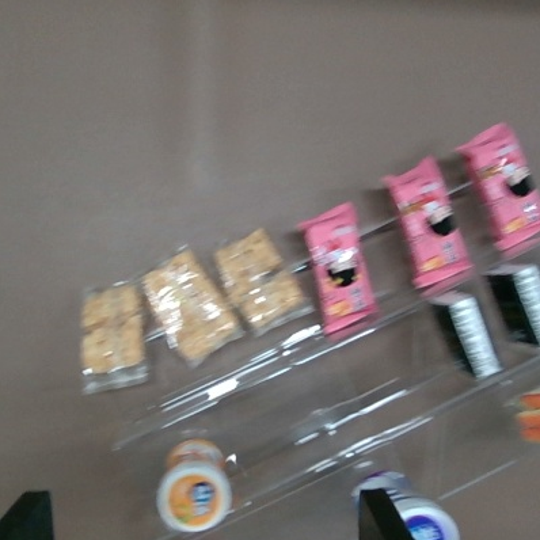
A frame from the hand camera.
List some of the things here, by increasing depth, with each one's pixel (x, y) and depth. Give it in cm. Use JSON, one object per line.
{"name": "cracker packet", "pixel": [113, 356], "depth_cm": 52.7}
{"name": "pink snack packet", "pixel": [346, 296], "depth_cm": 53.2}
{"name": "pink snack packet", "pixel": [438, 251], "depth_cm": 53.6}
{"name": "cracker packet", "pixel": [196, 319], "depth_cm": 54.7}
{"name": "cracker packet", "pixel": [255, 280], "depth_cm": 55.1}

